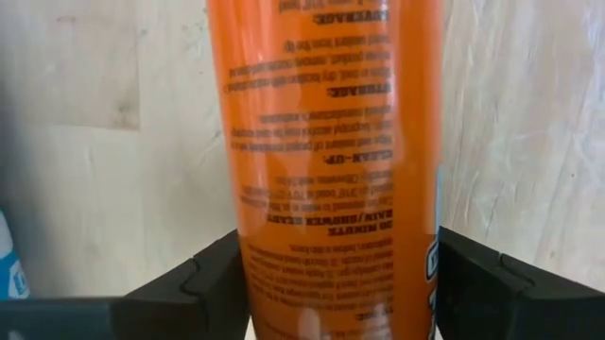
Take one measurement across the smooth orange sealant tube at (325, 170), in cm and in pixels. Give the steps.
Real span ≈ 4.3 cm
Opposite edges: (231, 170), (437, 170)
Span in the image = 437 − 231 = 206 px
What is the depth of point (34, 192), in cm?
8.8
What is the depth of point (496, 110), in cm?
8.4
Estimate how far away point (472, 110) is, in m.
0.084
